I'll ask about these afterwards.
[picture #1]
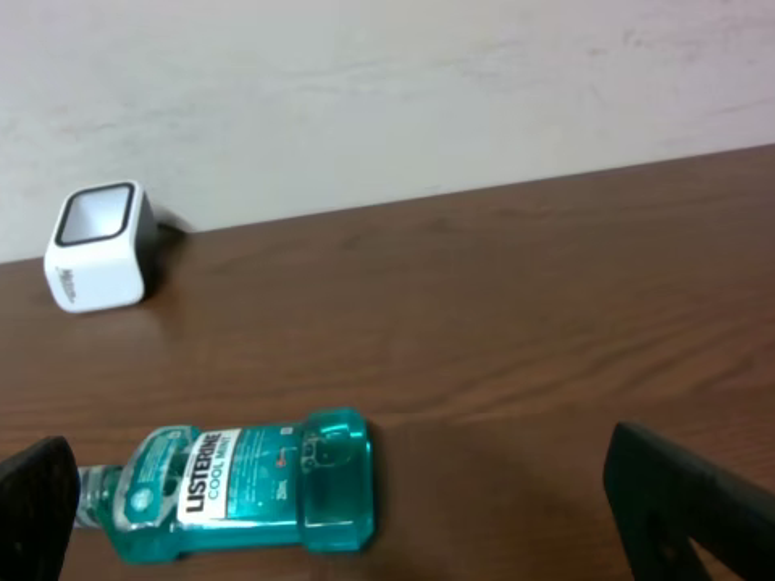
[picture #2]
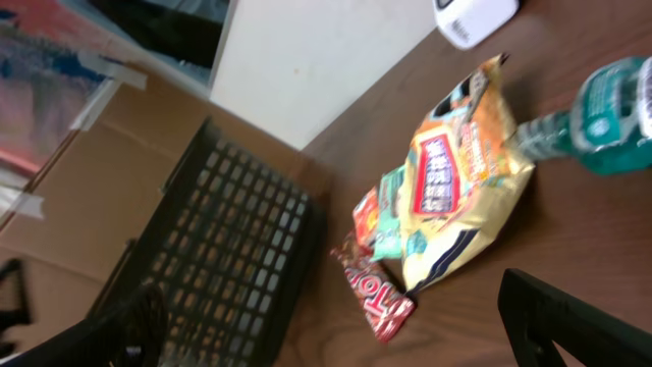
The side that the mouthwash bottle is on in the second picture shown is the right.
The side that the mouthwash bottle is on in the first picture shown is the left.
